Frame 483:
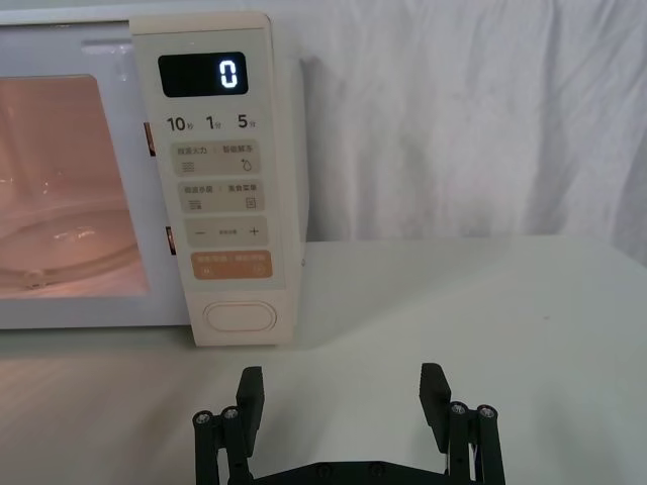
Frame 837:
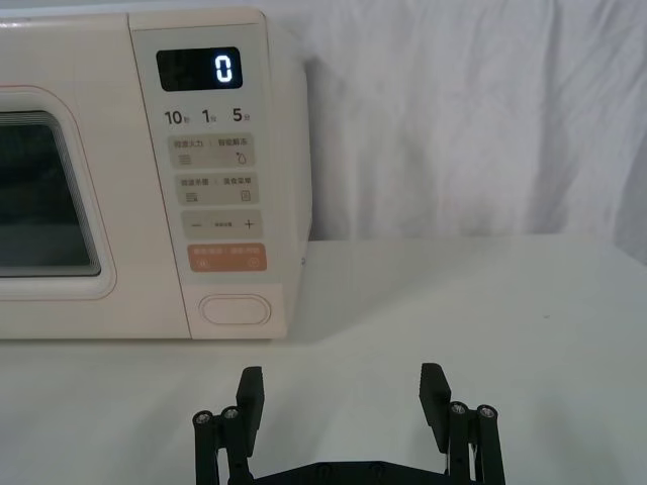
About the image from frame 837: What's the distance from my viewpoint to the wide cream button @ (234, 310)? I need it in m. about 0.315 m
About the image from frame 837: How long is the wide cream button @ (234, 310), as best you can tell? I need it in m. about 0.056 m
